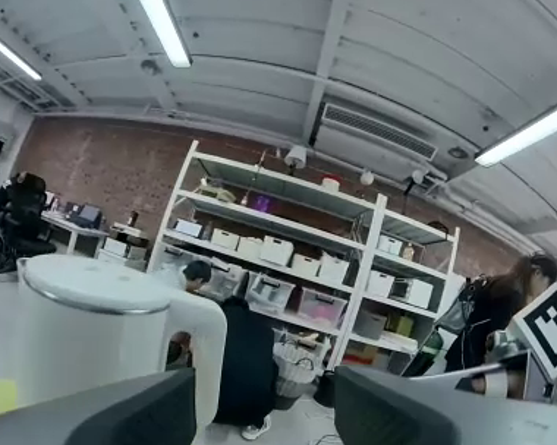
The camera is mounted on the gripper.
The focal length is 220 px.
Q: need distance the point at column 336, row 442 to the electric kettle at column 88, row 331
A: roughly 1.63 m
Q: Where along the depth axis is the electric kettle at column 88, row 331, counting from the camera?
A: roughly 0.10 m
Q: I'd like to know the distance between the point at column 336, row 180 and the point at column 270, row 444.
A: roughly 2.21 m
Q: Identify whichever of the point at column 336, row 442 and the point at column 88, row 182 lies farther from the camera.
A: the point at column 88, row 182
